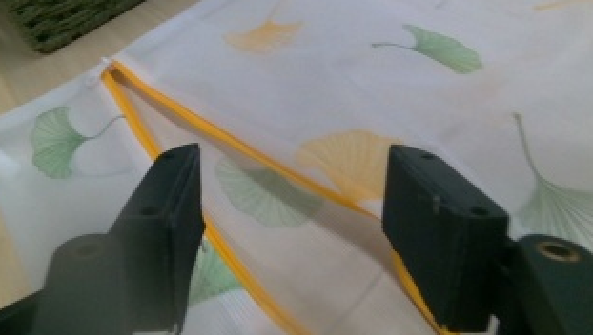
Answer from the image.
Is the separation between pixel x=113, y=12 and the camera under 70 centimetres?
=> yep
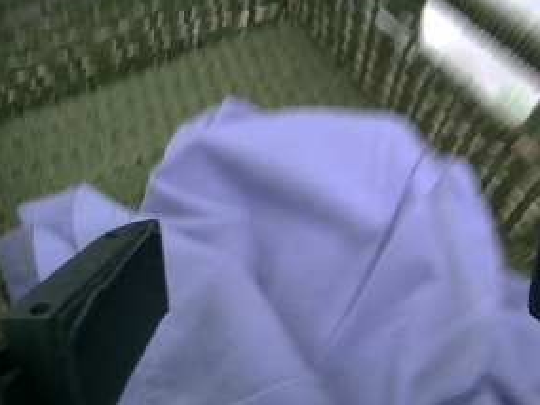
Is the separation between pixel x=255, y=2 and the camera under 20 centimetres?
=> nope
